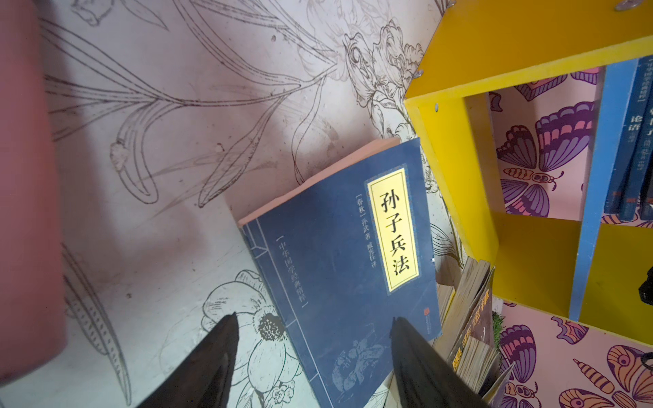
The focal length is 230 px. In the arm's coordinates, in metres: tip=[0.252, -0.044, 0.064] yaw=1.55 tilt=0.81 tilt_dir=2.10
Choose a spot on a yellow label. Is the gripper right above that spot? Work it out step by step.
Yellow label: pixel (386, 189)
Where the gripper would land: (246, 285)
Gap right in the image ≈ 0.087 m
Gap up in the image ≈ 0.053 m
Image right, in the arm's axes = (cos(yaw), sin(yaw)) = (cos(1.55), sin(1.55)) = (0.021, 1.000)
Image up, in the arm's axes = (-sin(yaw), cos(yaw)) = (-1.000, 0.021)
Move = gap right × image right + gap up × image up = 0.087 × (0.021, 1.000) + 0.053 × (-1.000, 0.021) = (-0.051, 0.088) m
Target = tip + move = (0.252, -0.044) + (-0.051, 0.088) = (0.201, 0.044) m
Distance to move = √((-0.051)² + 0.088²) = 0.102 m
Lined up (within 0.02 m)? 0.102 ≥ 0.02, so no
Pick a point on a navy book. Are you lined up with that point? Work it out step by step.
Navy book: pixel (341, 247)
Where the gripper would land: (246, 285)
Gap right in the image ≈ 0.056 m
Gap up in the image ≈ 0.016 m
Image right, in the arm's axes = (cos(yaw), sin(yaw)) = (cos(1.55), sin(1.55)) = (0.021, 1.000)
Image up, in the arm's axes = (-sin(yaw), cos(yaw)) = (-1.000, 0.021)
Move = gap right × image right + gap up × image up = 0.056 × (0.021, 1.000) + 0.016 × (-1.000, 0.021) = (-0.015, 0.056) m
Target = tip + move = (0.252, -0.044) + (-0.015, 0.056) = (0.237, 0.012) m
Distance to move = √((-0.015)² + 0.056²) = 0.058 m
Lined up (within 0.02 m)? 0.058 ≥ 0.02, so no
